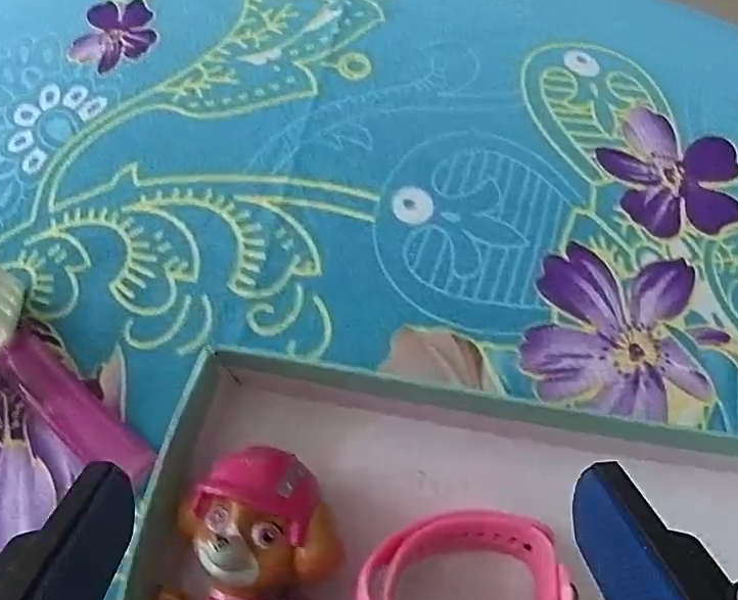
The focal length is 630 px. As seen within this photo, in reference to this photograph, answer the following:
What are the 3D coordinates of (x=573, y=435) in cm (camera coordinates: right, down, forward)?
(6.3, 4.2, 18.2)

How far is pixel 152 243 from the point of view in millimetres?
220

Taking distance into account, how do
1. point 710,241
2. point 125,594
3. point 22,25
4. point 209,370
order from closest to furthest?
point 125,594
point 209,370
point 710,241
point 22,25

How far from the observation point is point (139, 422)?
0.20m

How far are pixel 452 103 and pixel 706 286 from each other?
0.12m

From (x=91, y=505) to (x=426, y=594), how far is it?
4.68 inches

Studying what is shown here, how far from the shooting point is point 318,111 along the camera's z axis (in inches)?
9.28

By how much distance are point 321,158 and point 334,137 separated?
11 millimetres

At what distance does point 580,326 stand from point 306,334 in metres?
0.10

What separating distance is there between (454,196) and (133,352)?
5.01 inches

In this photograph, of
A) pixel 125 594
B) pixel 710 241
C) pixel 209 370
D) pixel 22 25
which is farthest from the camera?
pixel 22 25

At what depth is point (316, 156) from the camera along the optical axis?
229 mm

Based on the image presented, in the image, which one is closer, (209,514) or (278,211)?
(209,514)

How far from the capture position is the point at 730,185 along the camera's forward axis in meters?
0.23

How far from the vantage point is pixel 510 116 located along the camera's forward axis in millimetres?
236

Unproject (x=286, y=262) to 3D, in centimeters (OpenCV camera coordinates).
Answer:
(-2.9, -1.3, 21.7)

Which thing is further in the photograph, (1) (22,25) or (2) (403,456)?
(1) (22,25)

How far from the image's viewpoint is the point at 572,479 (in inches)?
7.42

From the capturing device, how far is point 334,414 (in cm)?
19.6

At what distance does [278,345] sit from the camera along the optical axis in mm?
209

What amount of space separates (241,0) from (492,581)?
0.25 meters

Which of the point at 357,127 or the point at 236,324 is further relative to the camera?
the point at 357,127

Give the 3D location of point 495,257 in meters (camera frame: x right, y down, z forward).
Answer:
(0.044, -0.015, 0.217)
